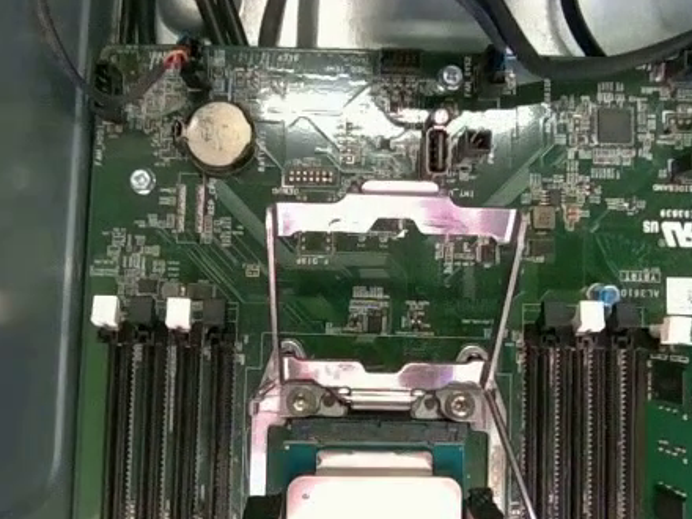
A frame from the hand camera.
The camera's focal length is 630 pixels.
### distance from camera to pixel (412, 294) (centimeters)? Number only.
19.0

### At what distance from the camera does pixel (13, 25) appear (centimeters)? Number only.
14.8

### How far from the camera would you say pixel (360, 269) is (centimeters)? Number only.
19.1

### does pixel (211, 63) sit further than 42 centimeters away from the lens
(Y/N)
N

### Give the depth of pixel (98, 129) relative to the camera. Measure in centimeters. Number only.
19.2

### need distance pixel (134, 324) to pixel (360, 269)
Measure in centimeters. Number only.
6.8

